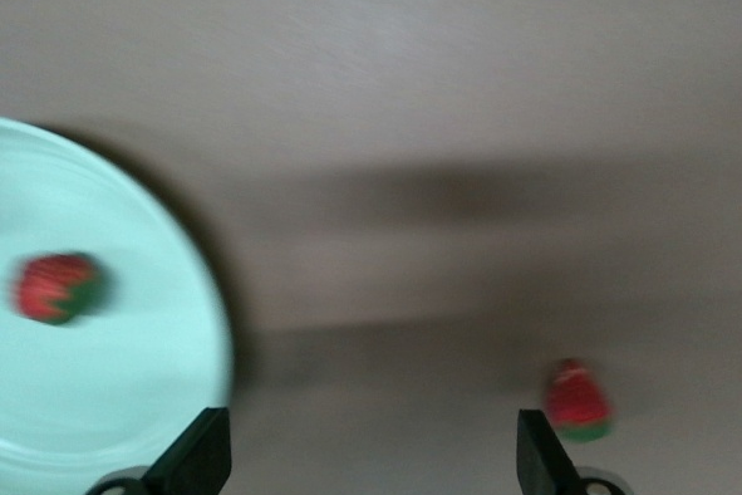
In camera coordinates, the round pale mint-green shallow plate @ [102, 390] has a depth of 25 cm.
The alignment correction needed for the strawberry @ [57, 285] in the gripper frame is 14 cm to the left and 4 cm up.
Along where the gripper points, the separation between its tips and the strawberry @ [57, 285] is 5 cm.
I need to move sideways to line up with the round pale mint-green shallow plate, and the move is 14 cm to the left.
